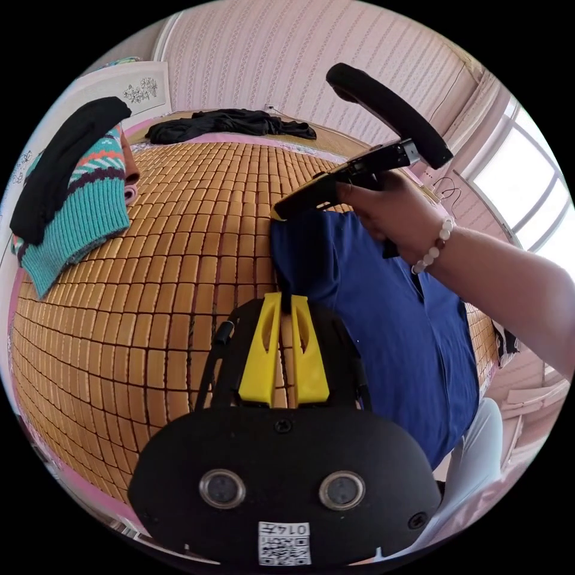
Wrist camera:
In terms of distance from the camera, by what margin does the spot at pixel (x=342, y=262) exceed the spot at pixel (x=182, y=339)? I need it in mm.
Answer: ~95 mm
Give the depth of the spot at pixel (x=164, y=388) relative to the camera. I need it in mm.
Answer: ~118 mm
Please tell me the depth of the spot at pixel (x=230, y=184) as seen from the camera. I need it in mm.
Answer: ~275 mm
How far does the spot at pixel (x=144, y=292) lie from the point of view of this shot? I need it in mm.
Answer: ~154 mm
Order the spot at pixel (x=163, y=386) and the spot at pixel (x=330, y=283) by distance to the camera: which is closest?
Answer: the spot at pixel (x=163, y=386)
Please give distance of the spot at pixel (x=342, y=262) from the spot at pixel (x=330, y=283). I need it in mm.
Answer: ~52 mm
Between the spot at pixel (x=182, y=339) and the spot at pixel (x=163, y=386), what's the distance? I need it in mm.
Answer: ~52 mm
